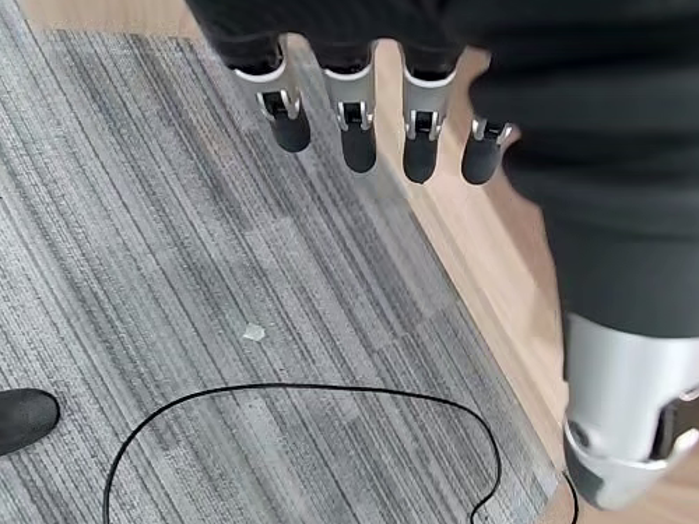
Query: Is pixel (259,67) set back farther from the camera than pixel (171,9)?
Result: no
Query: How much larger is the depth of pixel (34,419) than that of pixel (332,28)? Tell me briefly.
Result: I'd say 411mm.
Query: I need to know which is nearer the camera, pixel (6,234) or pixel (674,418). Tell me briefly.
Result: Pixel (674,418) is the nearer one.
